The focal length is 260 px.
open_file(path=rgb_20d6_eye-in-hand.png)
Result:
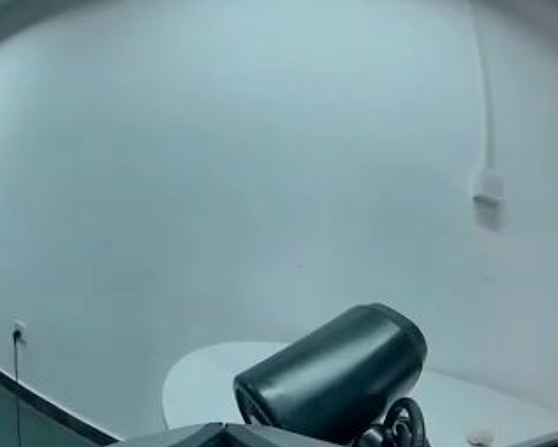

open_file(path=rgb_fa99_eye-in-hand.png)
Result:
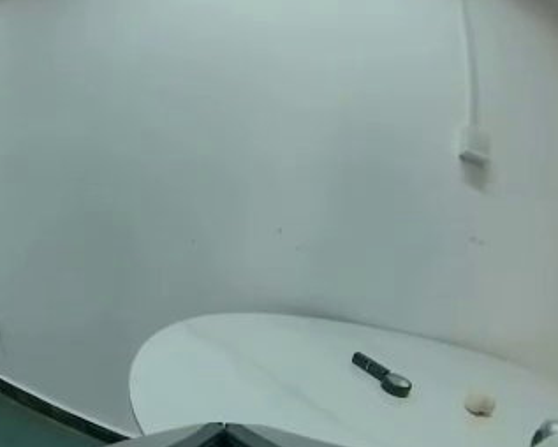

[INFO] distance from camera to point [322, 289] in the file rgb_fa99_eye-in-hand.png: 0.75 metres.
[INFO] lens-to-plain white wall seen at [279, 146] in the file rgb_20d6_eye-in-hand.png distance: 0.87 metres.
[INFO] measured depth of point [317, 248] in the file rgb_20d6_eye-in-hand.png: 0.81 metres.
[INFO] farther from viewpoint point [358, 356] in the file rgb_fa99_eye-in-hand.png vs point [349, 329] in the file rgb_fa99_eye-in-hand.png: Point [349, 329] in the file rgb_fa99_eye-in-hand.png.
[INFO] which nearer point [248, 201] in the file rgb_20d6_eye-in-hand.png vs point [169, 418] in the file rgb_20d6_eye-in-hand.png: Point [169, 418] in the file rgb_20d6_eye-in-hand.png.
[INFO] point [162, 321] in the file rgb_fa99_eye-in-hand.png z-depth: 0.74 metres.
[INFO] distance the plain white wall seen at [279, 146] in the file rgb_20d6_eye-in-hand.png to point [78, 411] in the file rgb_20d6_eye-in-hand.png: 1.38 metres.
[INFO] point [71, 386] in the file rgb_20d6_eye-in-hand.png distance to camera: 0.79 metres.
